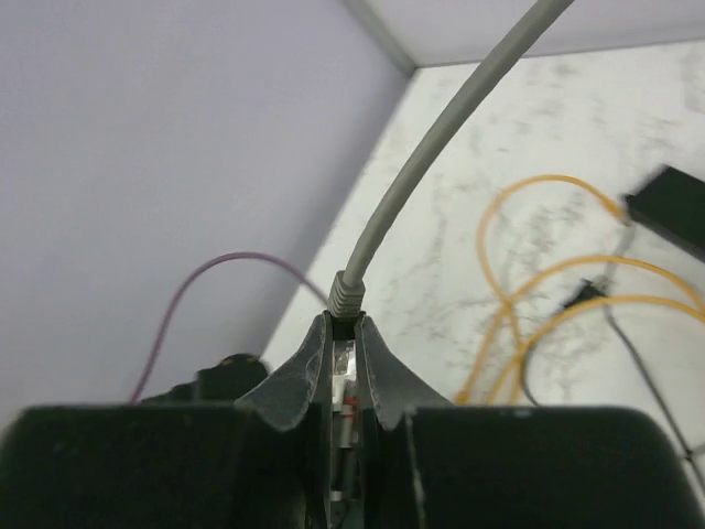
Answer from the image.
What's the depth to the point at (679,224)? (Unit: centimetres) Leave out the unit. 42.1
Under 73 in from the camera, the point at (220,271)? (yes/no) Yes.
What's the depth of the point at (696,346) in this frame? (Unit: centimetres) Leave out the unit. 40.4
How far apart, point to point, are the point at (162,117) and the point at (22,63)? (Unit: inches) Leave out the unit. 7.1
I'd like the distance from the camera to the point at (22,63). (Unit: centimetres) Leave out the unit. 56.1
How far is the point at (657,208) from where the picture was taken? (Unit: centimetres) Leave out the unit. 44.0
